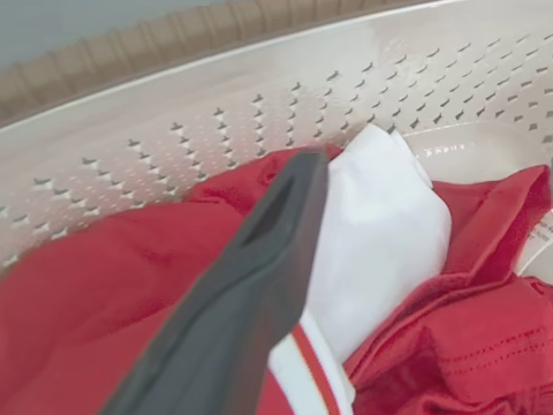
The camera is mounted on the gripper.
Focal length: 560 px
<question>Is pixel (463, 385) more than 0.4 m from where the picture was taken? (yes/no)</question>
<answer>No</answer>
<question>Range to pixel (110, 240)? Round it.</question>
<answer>Maybe 0.21 m.</answer>
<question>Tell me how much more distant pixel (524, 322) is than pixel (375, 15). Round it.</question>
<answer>0.03 m.</answer>
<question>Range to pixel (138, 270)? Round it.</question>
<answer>Close to 0.20 m.</answer>
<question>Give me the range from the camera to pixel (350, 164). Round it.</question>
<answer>It's about 0.23 m away.</answer>
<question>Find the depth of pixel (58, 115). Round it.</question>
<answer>The camera is 0.16 m from pixel (58, 115).</answer>
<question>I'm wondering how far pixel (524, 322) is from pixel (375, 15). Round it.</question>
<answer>They're about 0.12 m apart.</answer>
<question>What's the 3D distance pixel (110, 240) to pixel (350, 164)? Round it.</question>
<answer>roughly 0.09 m</answer>
